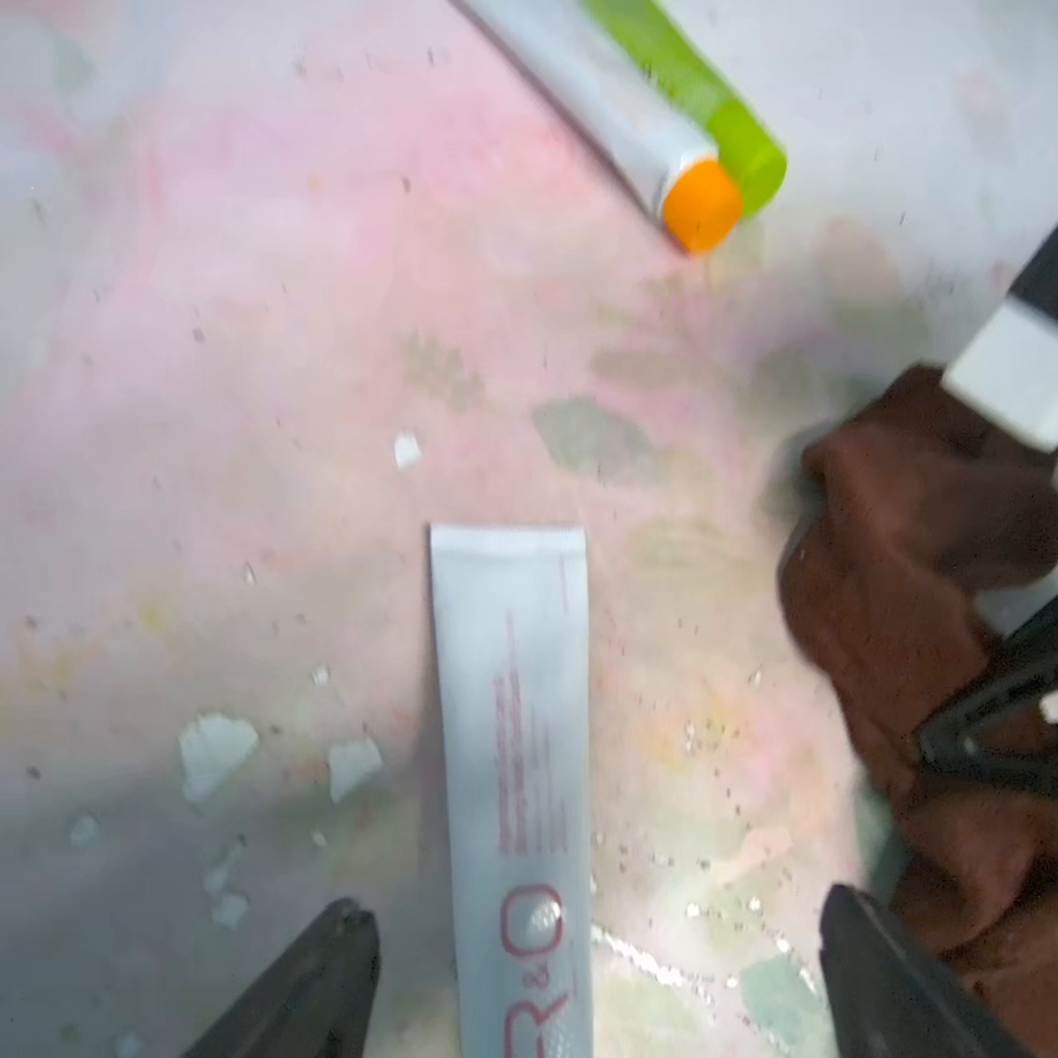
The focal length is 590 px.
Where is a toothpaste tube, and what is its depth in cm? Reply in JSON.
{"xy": [511, 778], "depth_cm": 16.8}
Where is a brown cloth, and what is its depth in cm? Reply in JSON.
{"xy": [915, 548], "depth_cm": 19.6}
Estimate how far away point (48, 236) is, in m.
0.182
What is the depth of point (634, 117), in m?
0.228
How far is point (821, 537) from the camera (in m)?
0.203
